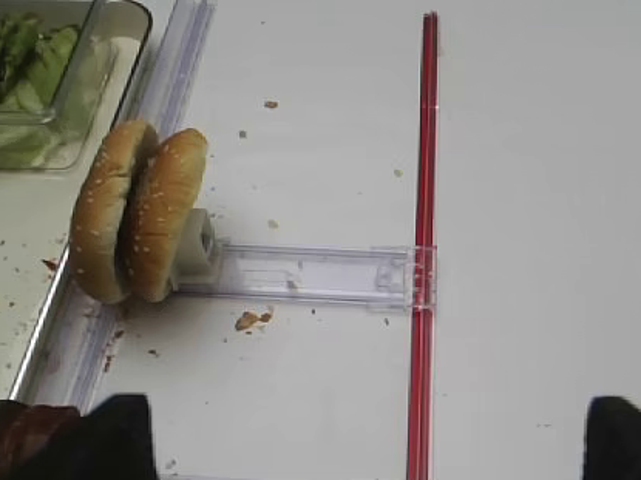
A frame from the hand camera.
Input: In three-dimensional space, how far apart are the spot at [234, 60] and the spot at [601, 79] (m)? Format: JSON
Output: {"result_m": 0.249}
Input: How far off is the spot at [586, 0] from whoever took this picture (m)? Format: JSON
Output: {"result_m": 0.547}
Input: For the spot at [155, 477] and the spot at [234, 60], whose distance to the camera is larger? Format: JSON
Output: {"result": "spot at [234, 60]"}
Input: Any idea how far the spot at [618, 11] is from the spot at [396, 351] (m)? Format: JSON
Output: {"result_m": 0.323}
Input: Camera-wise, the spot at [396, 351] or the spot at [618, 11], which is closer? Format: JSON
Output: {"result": "spot at [396, 351]"}
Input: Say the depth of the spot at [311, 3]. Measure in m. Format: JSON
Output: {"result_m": 0.560}
